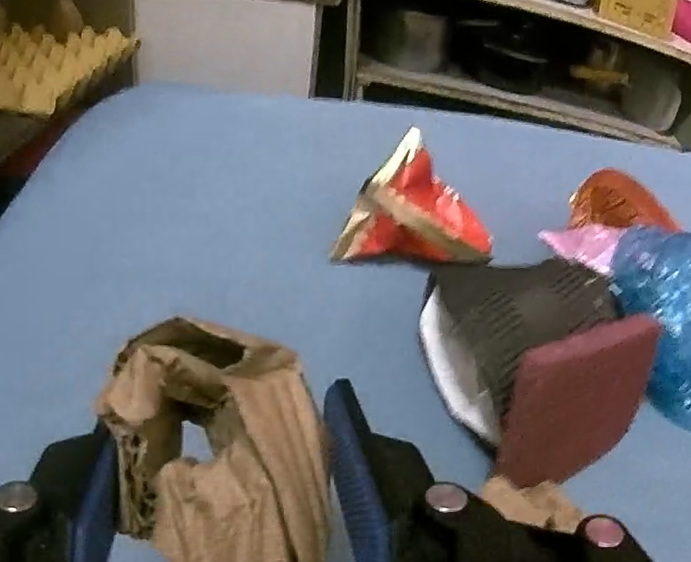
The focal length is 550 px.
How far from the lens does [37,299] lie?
9.76 inches

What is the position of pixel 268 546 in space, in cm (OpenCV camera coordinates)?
(-1.1, 4.5, 8.5)

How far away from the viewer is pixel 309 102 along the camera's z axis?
1.492 ft

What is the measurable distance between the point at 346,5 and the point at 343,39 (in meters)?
0.065

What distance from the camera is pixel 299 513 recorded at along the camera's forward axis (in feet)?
0.285

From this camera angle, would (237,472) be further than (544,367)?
No

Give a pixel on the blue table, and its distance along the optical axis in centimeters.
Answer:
[137,217], 31.0 centimeters

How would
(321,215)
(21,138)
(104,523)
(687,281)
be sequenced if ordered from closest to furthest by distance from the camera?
(104,523) → (687,281) → (321,215) → (21,138)

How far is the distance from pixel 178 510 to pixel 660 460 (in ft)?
0.766

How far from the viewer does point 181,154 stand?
0.370 meters

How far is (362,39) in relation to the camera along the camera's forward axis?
3.286 feet

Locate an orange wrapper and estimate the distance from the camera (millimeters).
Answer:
(620,199), 318 millimeters

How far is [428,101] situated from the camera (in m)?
1.066

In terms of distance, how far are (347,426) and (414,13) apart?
0.994 metres

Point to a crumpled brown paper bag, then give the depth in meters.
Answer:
(228, 459), 0.093 meters

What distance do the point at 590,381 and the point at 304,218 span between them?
0.196 metres

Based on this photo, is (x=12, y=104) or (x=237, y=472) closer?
(x=237, y=472)

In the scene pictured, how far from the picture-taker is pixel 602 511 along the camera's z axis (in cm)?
20.2

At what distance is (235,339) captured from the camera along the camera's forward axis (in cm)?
10.7

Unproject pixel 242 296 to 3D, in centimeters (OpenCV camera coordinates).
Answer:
(-5.1, 0.8, 27.2)

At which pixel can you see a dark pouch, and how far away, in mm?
(520, 323), 213 mm

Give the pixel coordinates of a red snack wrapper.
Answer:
(411, 217)
